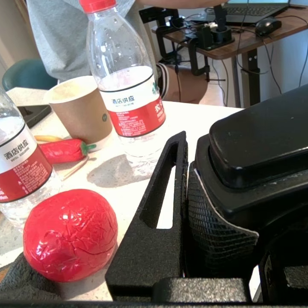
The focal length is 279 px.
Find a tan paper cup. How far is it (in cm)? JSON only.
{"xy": [79, 111], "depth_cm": 37.9}
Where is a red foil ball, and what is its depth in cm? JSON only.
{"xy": [70, 235], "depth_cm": 22.3}
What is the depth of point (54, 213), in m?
0.231
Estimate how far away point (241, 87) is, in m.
1.382
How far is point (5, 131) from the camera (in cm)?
24.4
